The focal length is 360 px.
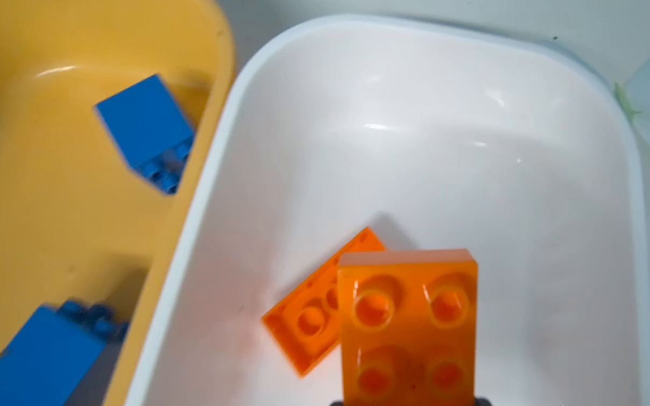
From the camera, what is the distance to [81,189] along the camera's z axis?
0.226 m

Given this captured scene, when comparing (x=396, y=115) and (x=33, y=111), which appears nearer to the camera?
(x=396, y=115)

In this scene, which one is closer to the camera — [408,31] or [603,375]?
[603,375]

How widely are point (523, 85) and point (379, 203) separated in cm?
9.0

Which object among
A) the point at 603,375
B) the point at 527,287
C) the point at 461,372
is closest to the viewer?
the point at 461,372

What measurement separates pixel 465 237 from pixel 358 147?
0.245 feet

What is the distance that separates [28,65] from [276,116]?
0.156m

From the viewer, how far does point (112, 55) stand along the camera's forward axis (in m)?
0.234

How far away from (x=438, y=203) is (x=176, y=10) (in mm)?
152

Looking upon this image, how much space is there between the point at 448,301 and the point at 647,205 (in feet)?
0.619

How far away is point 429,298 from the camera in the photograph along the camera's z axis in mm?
75

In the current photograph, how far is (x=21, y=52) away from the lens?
23.6 cm

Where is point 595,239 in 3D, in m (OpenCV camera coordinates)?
(0.115, 0.014, 0.134)

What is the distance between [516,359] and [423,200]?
88 millimetres

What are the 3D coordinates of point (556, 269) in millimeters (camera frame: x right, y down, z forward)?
(114, 31, 160)

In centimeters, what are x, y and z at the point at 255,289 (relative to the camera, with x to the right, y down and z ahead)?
(-3.0, 3.8, 18.2)

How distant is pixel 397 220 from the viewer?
0.191 metres

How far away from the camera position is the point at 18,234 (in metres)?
0.222

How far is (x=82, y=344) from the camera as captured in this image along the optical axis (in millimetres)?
165

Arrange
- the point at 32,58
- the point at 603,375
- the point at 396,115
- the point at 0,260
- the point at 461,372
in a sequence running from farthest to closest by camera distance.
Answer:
the point at 32,58, the point at 0,260, the point at 396,115, the point at 603,375, the point at 461,372

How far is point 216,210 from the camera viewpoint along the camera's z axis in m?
0.146

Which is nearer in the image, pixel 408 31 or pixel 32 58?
pixel 408 31

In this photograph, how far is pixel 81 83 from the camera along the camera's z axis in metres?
0.245
